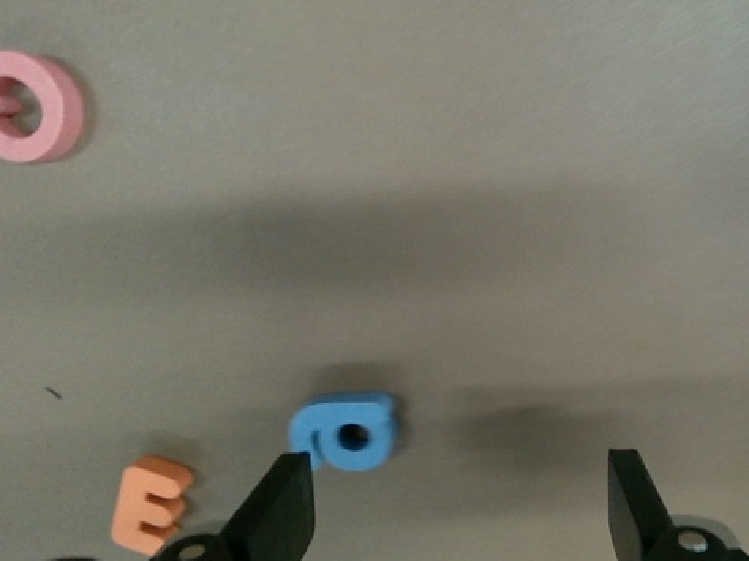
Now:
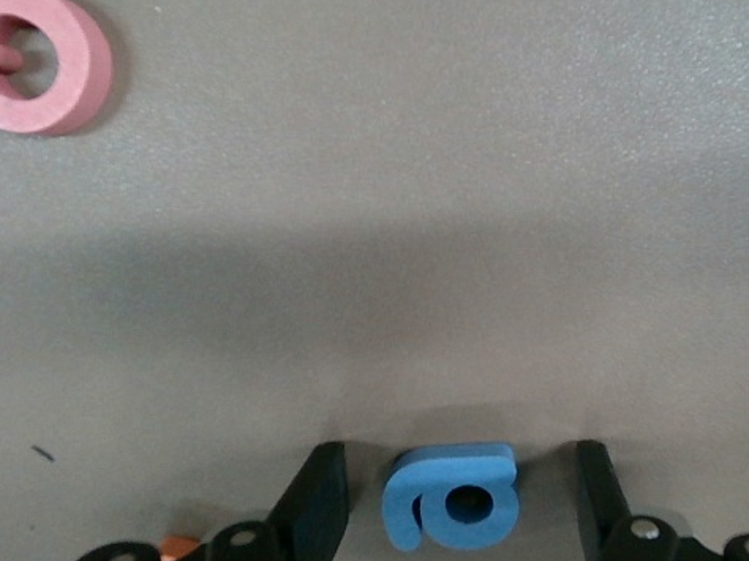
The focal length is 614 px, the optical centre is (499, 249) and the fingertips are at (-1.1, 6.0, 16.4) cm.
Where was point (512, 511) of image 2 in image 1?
[386, 443]
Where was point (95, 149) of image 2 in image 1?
[79, 170]
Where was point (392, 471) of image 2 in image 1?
[298, 411]
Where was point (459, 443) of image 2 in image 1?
[351, 392]
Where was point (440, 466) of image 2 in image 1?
[331, 408]
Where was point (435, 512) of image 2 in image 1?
[329, 442]
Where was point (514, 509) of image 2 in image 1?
[387, 441]
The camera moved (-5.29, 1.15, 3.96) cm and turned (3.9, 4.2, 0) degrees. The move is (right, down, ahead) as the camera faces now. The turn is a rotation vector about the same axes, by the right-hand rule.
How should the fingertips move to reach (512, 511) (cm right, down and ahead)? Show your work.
Same point in image 1: (386, 443)
Lens distortion: small
With the camera's turn undone = (386, 443) rotated by (-3.9, -4.2, 0) degrees = (335, 494)
Parallax in x = 335 − 512 = -177 px
Pixels from centre = 335 − 499 = -164 px
Depth = (focal length × move right − pixels from centre × move ahead) ÷ parallax = (614 × (-5.29) − (-164) × 3.96) ÷ (-177) = (-3248.06 − (-649.44)) ÷ (-177) = -2598.62 ÷ (-177) = 14.7 cm
Right of the camera = (x − centre x) × depth ÷ focal length = (512 − 499) × 14.7 ÷ 614 = 0.3 cm
Down from the camera = (y − centre y) × depth ÷ focal length = (511 − 249) × 14.7 ÷ 614 = 6.3 cm
From the fingertips = (right, down, depth) − fingertips = (0.3, 6.3, 14.7) − (-1.1, 6.0, 16.4) = (1.4, 0.3, -1.7) cm
Between the fingers? yes
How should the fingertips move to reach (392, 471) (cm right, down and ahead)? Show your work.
Same point in image 1: (298, 411)
Lens distortion: small
With the camera's turn undone = (298, 411) rotated by (-3.9, -4.2, 0) degrees = (242, 462)
Parallax in x = 242 − 392 = -150 px
Pixels from centre = 242 − 499 = -257 px
Depth = (focal length × move right − pixels from centre × move ahead) ÷ parallax = (614 × (-5.29) − (-257) × 3.96) ÷ (-150) = (-3248.06 − (-1017.72)) ÷ (-150) = -2230.34 ÷ (-150) = 14.9 cm
Right of the camera = (x − centre x) × depth ÷ focal length = (392 − 499) × 14.9 ÷ 614 = -2.6 cm
Down from the camera = (y − centre y) × depth ÷ focal length = (471 − 249) × 14.9 ÷ 614 = 5.4 cm
From the fingertips = (right, down, depth) − fingertips = (-2.6, 5.4, 14.9) − (-1.1, 6.0, 16.4) = (-1.5, -0.6, -1.5) cm
Between the fingers? yes
